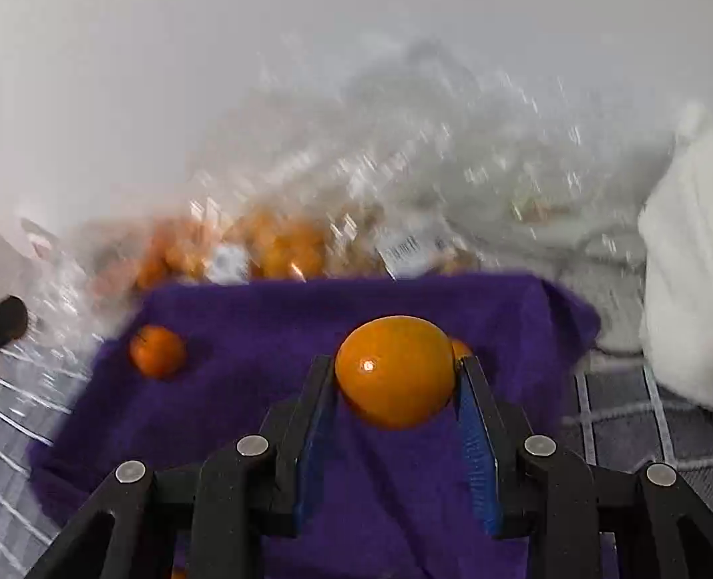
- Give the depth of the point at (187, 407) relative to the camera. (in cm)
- 27.8 cm
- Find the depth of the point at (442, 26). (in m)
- 0.301 m
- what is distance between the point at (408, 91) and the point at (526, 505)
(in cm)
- 33.8 cm
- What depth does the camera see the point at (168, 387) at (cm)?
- 29.8 cm
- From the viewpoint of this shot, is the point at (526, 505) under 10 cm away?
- yes
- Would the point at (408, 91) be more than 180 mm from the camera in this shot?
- yes
